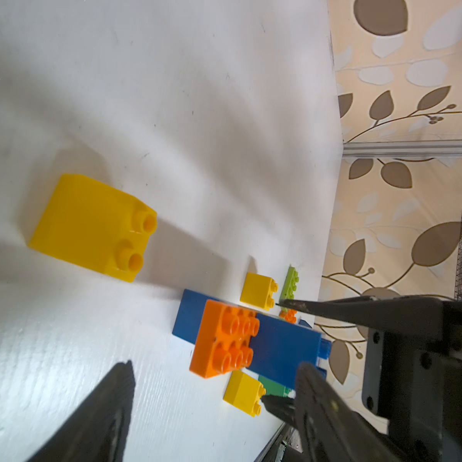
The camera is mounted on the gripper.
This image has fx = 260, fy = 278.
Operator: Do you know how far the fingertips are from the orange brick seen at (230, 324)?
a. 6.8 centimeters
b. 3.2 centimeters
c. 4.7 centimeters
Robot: b.
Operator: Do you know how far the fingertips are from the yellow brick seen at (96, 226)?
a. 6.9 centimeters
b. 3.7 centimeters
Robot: a.
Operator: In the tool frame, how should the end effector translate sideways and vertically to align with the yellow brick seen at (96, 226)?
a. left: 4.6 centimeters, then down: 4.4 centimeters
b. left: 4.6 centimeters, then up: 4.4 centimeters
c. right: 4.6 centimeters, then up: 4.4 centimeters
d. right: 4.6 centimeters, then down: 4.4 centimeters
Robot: b.
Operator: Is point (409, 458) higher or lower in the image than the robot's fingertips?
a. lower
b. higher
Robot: a.
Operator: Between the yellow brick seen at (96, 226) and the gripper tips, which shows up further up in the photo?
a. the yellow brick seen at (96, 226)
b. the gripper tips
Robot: a.
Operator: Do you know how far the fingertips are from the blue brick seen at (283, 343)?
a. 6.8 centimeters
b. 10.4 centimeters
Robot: a.
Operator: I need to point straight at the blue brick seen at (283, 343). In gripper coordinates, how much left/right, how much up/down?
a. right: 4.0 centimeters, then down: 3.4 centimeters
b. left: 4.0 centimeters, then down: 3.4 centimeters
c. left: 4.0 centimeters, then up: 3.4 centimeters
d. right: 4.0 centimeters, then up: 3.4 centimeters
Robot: a.
